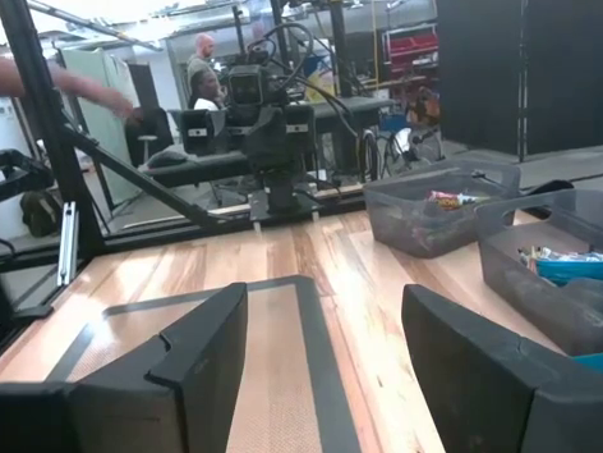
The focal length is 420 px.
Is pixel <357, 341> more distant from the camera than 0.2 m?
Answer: Yes
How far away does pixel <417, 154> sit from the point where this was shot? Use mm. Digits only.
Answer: 3599
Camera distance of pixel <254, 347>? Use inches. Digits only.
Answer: 16.4
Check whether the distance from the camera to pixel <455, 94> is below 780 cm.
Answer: Yes
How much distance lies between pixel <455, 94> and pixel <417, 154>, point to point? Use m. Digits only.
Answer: 1.464
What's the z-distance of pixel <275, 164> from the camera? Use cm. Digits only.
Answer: 72.2
